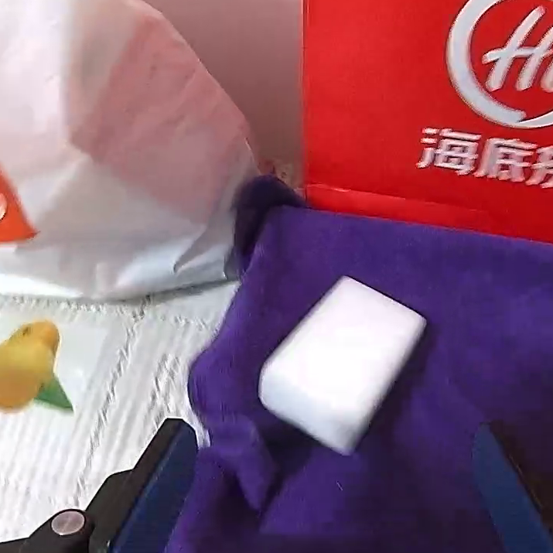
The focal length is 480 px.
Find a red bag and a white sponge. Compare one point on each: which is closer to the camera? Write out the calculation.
Red bag: at (499, 22), depth ≈ 18.7 cm
White sponge: at (342, 360), depth ≈ 21.7 cm
Comparison: 18.7 < 21.7
Closer to the camera: red bag
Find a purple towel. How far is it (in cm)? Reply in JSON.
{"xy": [530, 378], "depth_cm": 26.0}
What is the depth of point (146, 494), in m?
0.081
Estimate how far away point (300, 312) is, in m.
0.264
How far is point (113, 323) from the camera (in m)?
0.266
